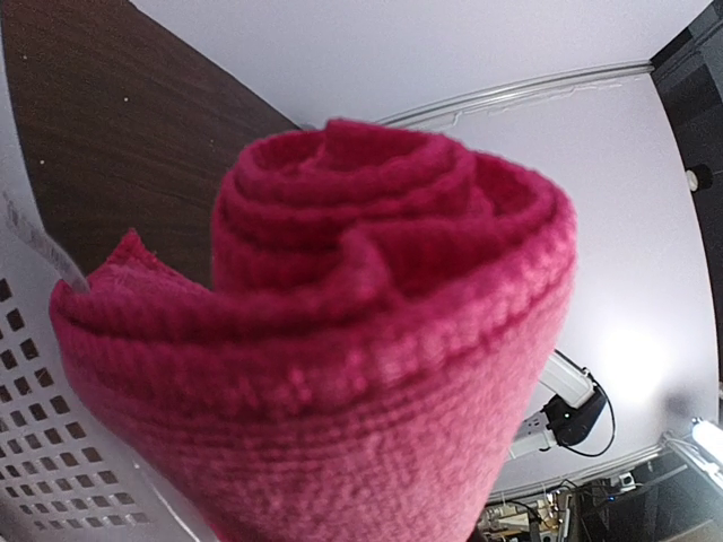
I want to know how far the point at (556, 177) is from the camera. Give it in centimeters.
roughly 82cm
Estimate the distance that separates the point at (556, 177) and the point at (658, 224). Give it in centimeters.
roughly 31cm
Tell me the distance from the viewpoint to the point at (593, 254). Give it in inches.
roughly 32in
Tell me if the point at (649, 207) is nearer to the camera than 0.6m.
no
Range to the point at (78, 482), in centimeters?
roughly 10cm
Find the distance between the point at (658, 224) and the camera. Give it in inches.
roughly 30in
